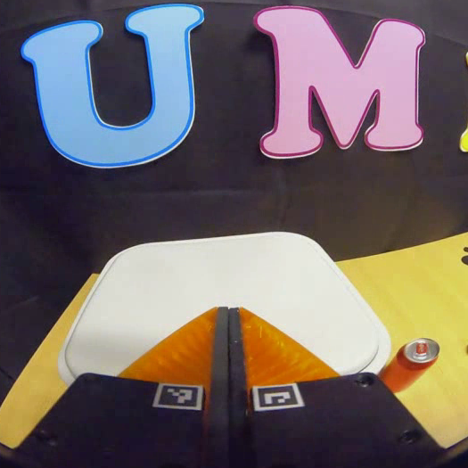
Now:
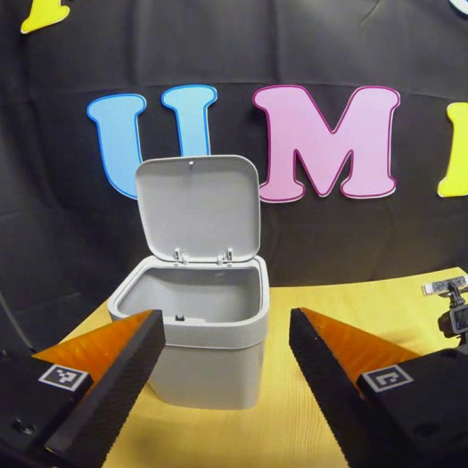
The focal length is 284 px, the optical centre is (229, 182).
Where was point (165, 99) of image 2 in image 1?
[130, 23]
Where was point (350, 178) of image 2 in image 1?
[376, 125]
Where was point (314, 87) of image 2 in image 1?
[330, 13]
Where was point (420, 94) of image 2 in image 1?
[441, 37]
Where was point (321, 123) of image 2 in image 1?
[341, 54]
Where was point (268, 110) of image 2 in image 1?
[275, 34]
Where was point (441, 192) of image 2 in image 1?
[463, 145]
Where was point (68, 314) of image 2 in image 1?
[29, 325]
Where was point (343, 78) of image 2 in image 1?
[362, 7]
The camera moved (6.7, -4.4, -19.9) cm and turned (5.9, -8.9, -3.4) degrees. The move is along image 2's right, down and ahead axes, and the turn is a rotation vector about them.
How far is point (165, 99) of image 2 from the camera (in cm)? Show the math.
Match in image 1: (130, 23)
Lens distortion: too large to triangulate
Depth by eye ≈ 64.2 cm
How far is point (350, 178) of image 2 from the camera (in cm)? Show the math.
Match in image 1: (376, 125)
Lens distortion: too large to triangulate
Depth by eye ≈ 65.8 cm
